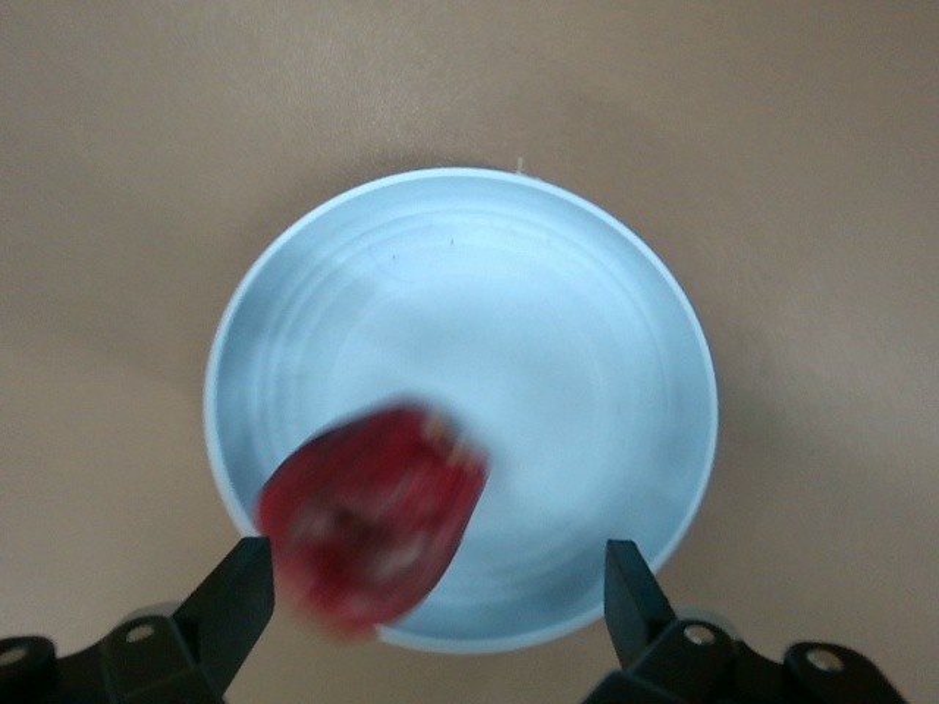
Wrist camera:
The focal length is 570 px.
sideways + vertical offset from gripper axis to the blue plate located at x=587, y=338
Measure in meters. Answer in JSON. Count right and up as positive.
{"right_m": 0.057, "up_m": 0.064}
whats the distance gripper tips -> the apple
Measure in meters. Answer in JSON.
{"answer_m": 0.031}
Give the depth of the blue plate relative to the camera. Measure in meters. Answer in JSON.
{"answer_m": 0.235}
